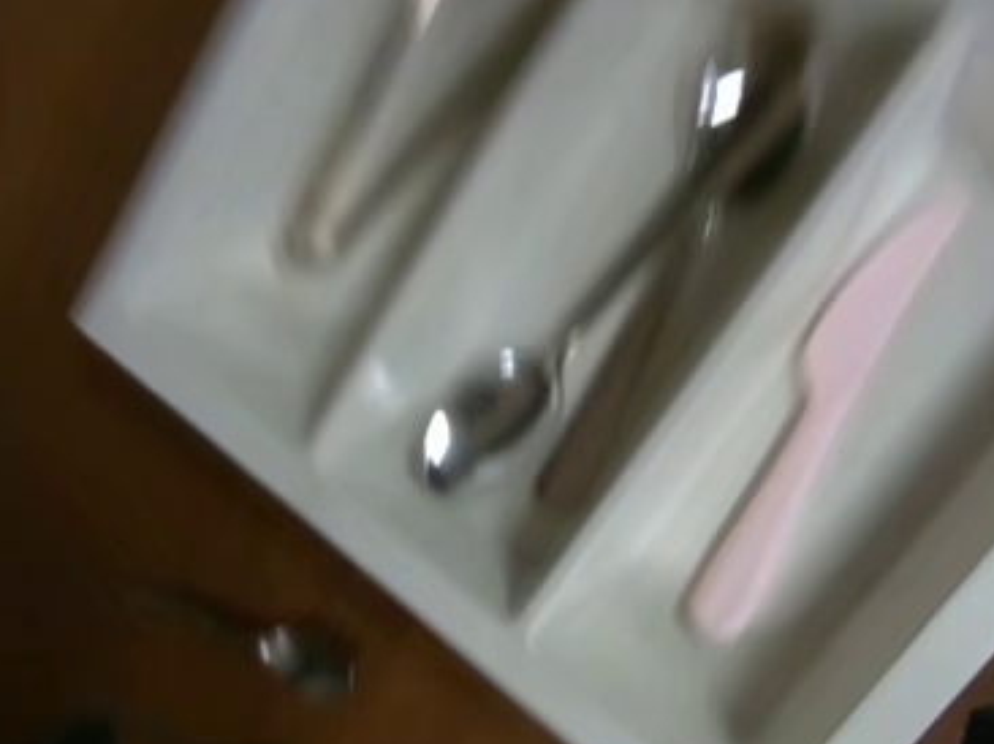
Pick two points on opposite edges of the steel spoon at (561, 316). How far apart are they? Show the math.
True size ≈ 21.2 cm
Endpoints: (421, 478), (808, 34)
Size in the image = √((808 − 421)² + (478 − 34)²) = 589 px
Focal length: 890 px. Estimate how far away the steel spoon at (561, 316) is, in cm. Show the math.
Depth = focal length × true size ÷ size in the image = 890 × 21.2 ÷ 589 = 32.0 cm
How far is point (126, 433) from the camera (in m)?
0.41
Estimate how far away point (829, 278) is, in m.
0.30
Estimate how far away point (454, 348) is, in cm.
34.7
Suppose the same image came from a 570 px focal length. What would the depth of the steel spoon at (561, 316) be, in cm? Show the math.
Depth = focal length × true size ÷ size in the image = 570 × 21.2 ÷ 589 = 20.5 cm
